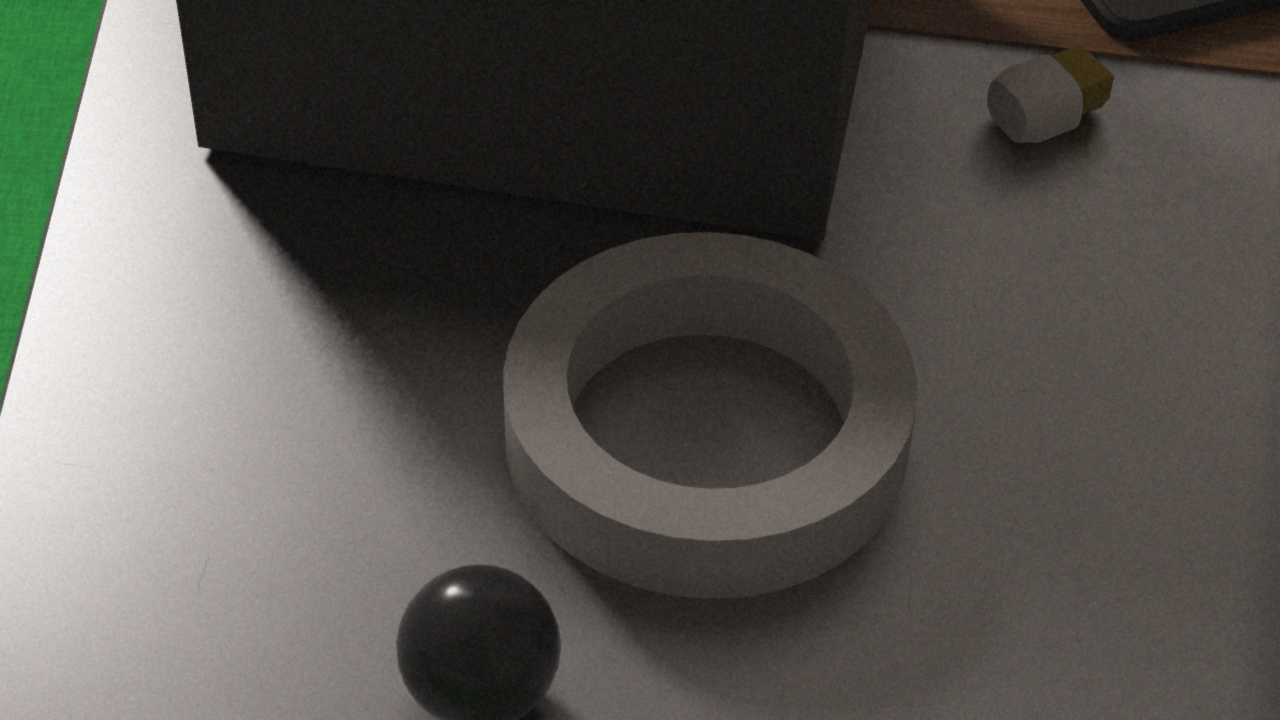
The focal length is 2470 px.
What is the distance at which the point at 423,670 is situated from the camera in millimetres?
583

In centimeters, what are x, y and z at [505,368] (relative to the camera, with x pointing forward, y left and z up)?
(65.5, 3.6, -0.2)

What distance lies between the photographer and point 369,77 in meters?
0.71

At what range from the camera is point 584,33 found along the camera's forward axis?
68.0cm

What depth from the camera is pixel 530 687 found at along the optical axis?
1.923ft

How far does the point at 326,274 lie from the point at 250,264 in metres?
0.02

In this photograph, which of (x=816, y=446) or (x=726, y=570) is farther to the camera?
(x=816, y=446)

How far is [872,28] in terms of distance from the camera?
2.586 ft

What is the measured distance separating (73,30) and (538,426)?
124.6cm

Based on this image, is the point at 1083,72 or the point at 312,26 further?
the point at 1083,72

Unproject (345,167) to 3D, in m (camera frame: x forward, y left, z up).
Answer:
(0.736, 0.088, 0.057)

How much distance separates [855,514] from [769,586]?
0.095ft

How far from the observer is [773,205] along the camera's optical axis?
2.341 ft

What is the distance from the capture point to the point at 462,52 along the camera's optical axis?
694mm

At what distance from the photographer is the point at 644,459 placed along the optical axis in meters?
0.67

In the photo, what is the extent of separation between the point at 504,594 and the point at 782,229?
0.18m
